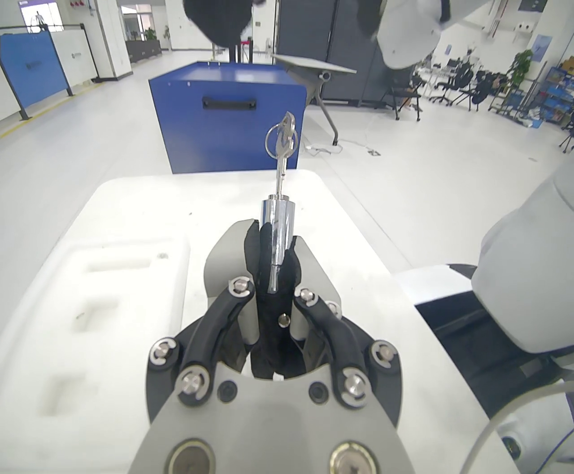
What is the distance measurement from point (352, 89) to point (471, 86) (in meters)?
3.568

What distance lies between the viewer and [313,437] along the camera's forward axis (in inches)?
1.94

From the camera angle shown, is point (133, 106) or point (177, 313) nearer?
point (177, 313)

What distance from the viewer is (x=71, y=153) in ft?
6.461

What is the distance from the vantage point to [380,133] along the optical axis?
2956 mm

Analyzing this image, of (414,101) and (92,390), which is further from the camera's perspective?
(414,101)

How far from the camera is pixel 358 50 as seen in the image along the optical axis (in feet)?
10.763

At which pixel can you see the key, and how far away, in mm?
[281, 152], 135 mm

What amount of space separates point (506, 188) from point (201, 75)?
10.037ft

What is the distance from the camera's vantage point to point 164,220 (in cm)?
45.2

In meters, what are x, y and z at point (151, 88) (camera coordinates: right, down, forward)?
(-0.315, -0.391, 0.526)

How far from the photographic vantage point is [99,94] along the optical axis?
3.664 metres

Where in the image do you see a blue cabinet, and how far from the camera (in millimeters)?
(223, 121), 587 millimeters

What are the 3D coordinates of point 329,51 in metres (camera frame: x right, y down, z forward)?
(0.877, -3.003, 3.251)

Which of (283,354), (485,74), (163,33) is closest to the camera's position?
(283,354)

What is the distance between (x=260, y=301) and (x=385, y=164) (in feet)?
8.508

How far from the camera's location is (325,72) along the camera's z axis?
196.8 centimetres

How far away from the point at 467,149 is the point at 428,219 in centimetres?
220.1

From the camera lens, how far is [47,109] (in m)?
3.057
